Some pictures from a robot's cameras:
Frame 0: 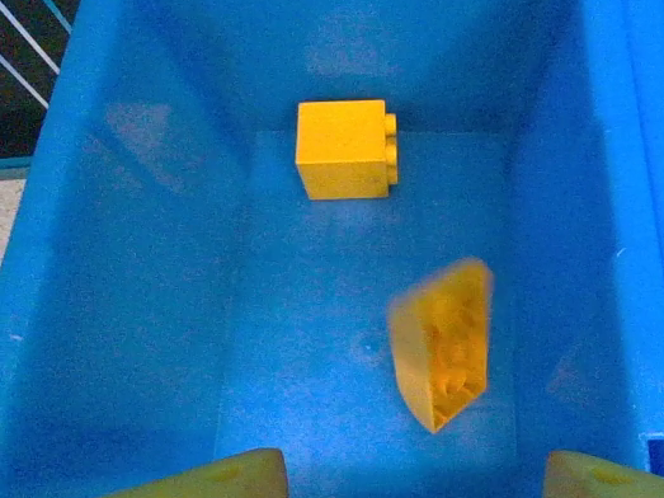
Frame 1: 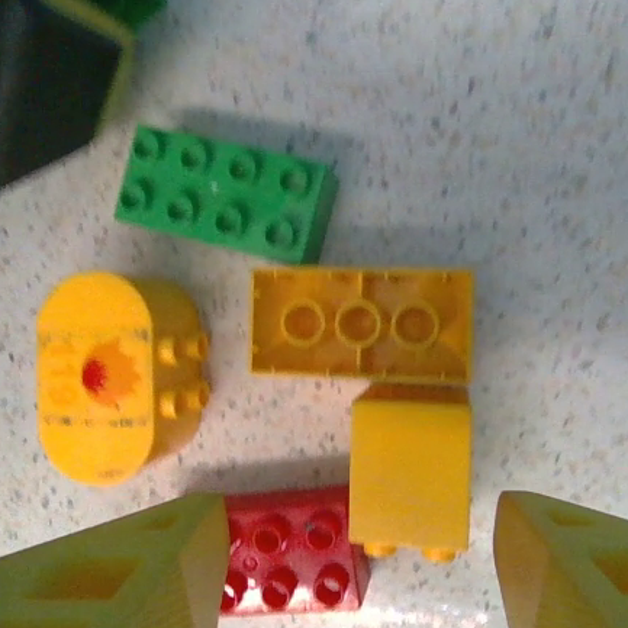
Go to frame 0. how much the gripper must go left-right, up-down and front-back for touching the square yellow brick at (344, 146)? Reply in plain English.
Should be 31 millimeters left, 33 millimeters up and 150 millimeters forward.
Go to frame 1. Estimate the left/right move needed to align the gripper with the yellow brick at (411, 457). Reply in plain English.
Best guess: 14 millimeters right.
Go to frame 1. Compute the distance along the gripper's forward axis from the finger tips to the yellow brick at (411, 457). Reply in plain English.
The yellow brick at (411, 457): 48 millimeters.
